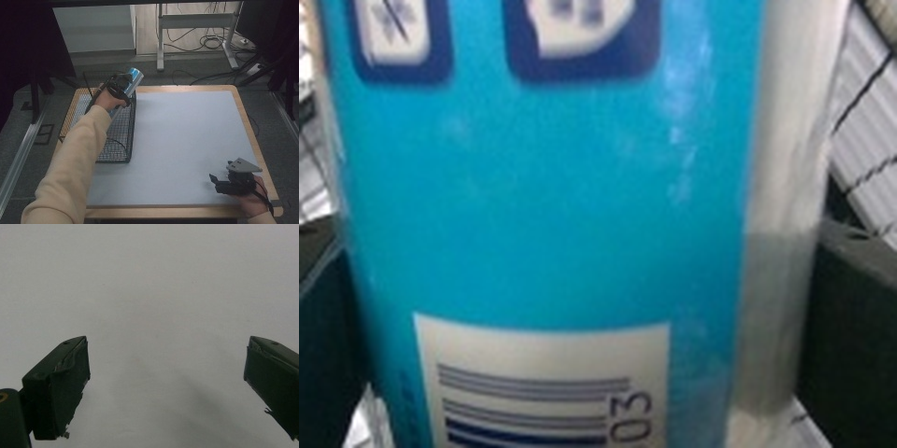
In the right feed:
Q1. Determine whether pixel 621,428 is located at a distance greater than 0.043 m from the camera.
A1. Yes

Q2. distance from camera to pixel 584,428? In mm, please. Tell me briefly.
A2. Relative to the camera, pixel 584,428 sits at a depth of 68 mm.

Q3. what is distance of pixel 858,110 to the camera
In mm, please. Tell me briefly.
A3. From where the picture was taken, pixel 858,110 is about 188 mm away.

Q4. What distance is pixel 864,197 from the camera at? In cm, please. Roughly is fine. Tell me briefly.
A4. From the lens, pixel 864,197 is about 19 cm away.

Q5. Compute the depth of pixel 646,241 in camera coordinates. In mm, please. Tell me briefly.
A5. The camera sees pixel 646,241 at a depth of 62 mm.

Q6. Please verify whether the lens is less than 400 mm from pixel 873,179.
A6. Yes

